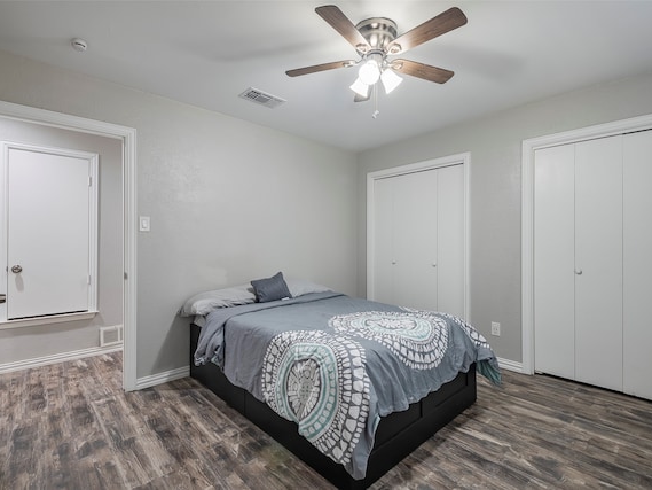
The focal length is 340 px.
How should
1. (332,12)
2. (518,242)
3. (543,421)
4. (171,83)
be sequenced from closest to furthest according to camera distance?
(332,12) < (543,421) < (171,83) < (518,242)

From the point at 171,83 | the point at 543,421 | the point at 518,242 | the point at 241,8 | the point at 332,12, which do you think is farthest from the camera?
the point at 518,242

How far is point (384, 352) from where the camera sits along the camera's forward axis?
6.03ft

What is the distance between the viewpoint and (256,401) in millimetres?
2191

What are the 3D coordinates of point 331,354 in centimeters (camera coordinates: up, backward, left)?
(-56, -175, -3)

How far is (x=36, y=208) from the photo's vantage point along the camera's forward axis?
3.31 metres

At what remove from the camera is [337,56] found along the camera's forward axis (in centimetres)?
229

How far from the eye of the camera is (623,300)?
264cm

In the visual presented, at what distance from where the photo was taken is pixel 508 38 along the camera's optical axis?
208cm

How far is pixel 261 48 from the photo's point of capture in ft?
7.24

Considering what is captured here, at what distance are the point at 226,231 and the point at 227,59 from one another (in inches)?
60.9

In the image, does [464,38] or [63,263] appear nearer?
[464,38]

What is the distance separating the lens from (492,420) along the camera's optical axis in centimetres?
228

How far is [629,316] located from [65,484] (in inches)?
150

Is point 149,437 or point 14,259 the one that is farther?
point 14,259

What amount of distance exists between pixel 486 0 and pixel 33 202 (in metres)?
4.08

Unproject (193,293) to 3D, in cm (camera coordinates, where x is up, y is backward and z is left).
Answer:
(-44, -309, 121)

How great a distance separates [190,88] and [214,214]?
3.57 ft

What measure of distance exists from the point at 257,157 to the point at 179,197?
0.95m

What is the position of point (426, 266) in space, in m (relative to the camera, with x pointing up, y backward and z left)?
(-0.25, -3.85, -1.15)

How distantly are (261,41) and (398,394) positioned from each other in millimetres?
2229

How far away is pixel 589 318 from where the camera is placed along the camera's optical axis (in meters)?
2.80

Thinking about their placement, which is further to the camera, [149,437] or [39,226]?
[39,226]
